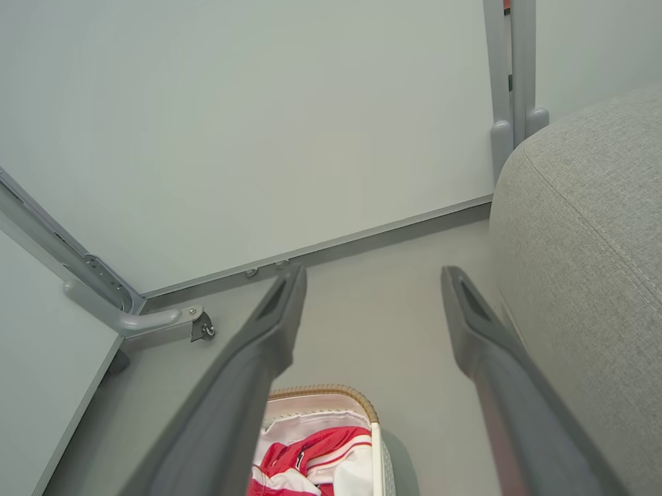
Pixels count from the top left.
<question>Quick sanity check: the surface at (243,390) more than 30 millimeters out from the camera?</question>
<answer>Yes</answer>
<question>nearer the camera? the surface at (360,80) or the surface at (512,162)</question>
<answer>The surface at (512,162)</answer>
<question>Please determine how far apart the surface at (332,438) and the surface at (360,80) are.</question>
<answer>576 millimeters</answer>
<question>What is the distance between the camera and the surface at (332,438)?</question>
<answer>421 millimeters</answer>
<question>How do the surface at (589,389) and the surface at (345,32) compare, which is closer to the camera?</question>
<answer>The surface at (589,389)</answer>
